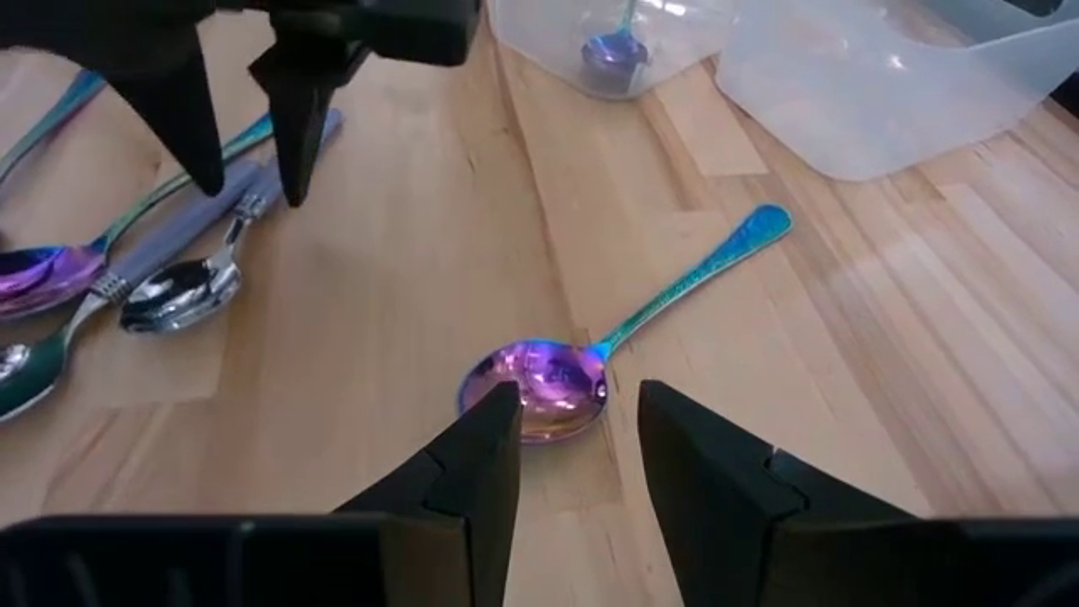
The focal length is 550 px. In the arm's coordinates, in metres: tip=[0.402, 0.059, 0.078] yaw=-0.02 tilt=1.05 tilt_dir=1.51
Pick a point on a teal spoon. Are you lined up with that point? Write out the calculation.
Teal spoon: pixel (580, 365)
Spot straight below the gripper: (545, 547)
Error right in the picture: about 0.012 m
Error up in the picture: about 0.059 m
Picture right, in the arm's axes = (cos(yaw), sin(yaw)) = (cos(-0.02), sin(-0.02)) = (1.000, -0.020)
Picture up, in the arm's axes = (-sin(yaw), cos(yaw)) = (0.020, 1.000)
Move = error right * picture right + error up * picture up = 0.012 * (1.000, -0.020) + 0.059 * (0.020, 1.000) = (0.013, 0.059) m
New position = tip + move = (0.402, 0.059) + (0.013, 0.059) = (0.415, 0.118) m
Length of the move = sqrt(0.013^2 + 0.059^2) = 0.060 m
Lined up (within 0.02 m)? 0.060 >= 0.02, so no
